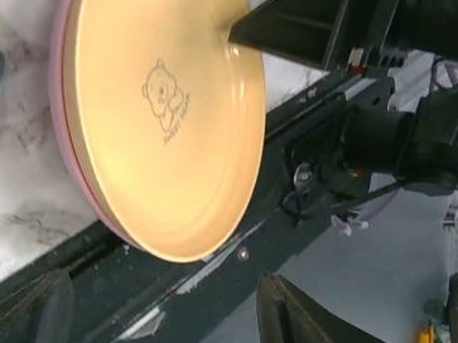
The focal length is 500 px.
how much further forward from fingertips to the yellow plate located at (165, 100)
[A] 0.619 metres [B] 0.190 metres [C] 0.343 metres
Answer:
B
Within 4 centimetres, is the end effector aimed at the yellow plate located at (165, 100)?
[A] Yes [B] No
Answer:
B
